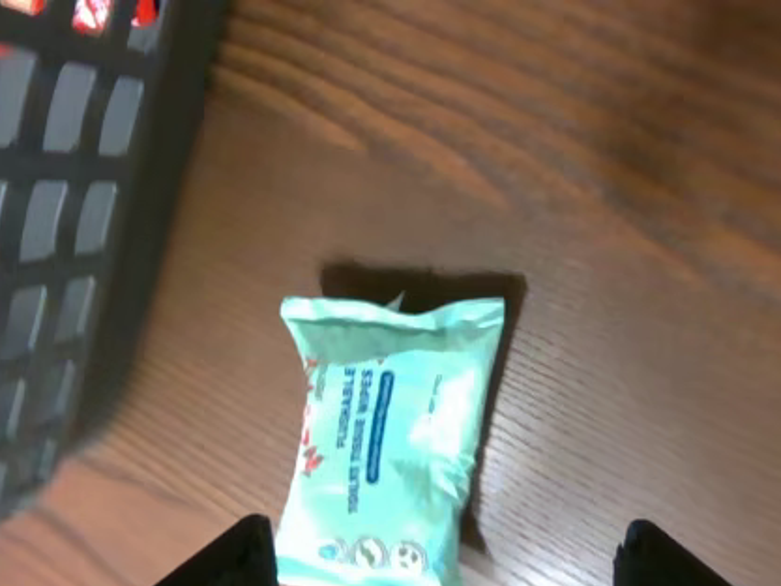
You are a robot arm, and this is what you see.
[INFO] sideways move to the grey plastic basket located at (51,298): 14 cm to the left
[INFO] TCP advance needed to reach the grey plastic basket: 12 cm
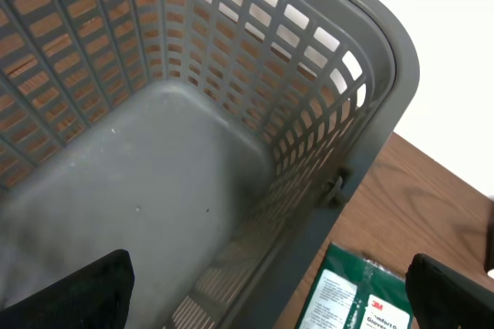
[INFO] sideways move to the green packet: 12 cm to the right
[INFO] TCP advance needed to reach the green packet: 21 cm
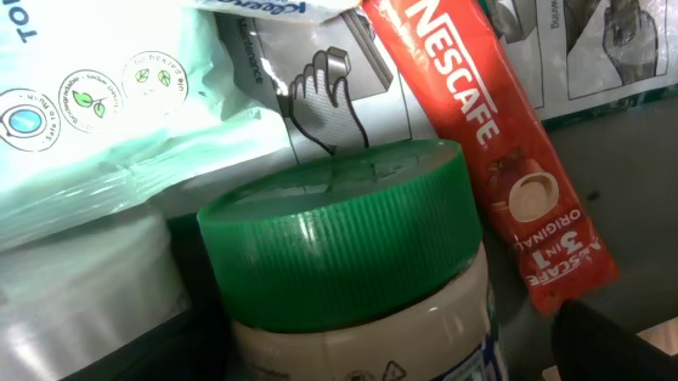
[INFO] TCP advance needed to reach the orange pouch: 5 cm
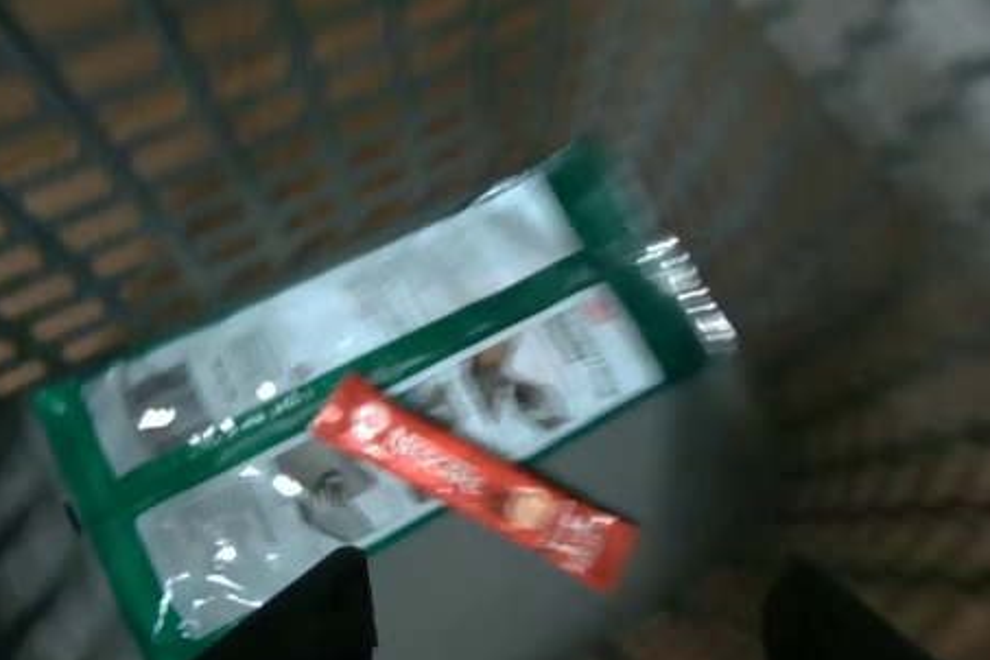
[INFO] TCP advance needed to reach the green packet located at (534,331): 27 cm
